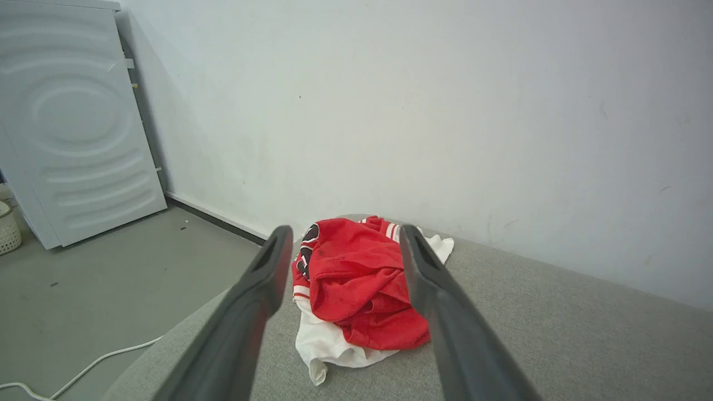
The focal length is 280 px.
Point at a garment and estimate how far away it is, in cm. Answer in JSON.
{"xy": [357, 283], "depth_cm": 29.3}
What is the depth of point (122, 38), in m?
1.143
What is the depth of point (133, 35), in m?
1.136
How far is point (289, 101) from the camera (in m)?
0.788
